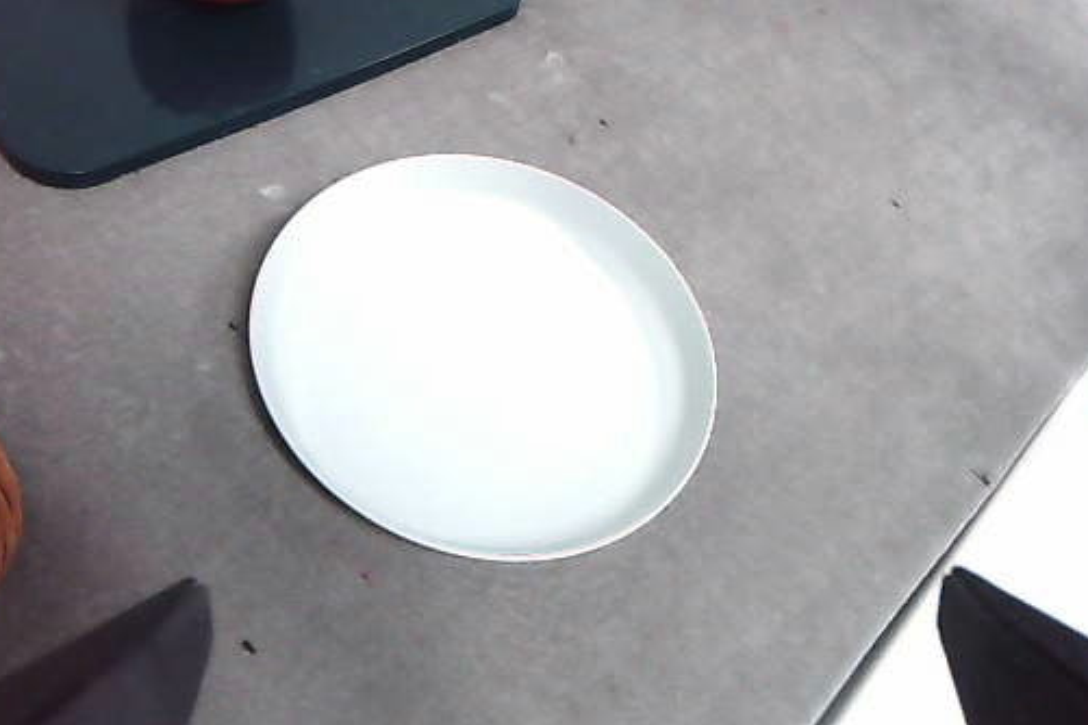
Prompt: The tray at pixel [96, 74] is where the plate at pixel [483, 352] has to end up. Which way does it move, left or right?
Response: left

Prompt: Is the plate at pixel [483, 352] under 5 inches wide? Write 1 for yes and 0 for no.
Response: 0

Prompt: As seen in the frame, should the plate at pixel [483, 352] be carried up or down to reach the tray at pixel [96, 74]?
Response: up

